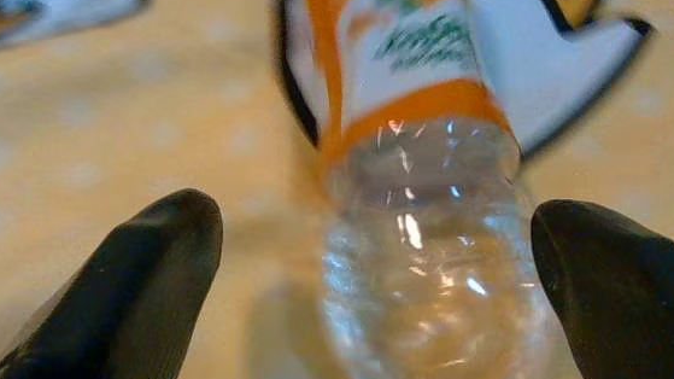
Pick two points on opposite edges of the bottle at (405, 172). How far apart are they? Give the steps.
True size ≈ 5.3 cm
Edge pixels: (330, 189), (518, 149)
Size in the image = √((518 - 330)² + (189 - 149)²) = 192 px
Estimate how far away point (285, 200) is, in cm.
13.5
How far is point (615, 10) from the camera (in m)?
0.18
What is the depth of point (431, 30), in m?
0.13
